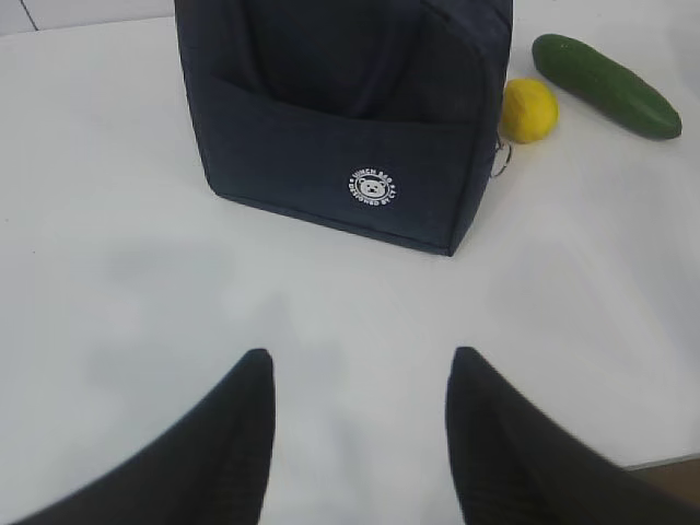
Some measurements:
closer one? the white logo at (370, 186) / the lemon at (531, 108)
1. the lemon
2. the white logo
2.
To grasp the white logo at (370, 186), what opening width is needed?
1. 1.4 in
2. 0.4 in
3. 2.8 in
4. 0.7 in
1.
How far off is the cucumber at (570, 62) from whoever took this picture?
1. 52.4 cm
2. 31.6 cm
1.
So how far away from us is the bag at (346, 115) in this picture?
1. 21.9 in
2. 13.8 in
2.
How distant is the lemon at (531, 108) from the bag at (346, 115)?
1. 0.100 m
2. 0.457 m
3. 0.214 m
3.
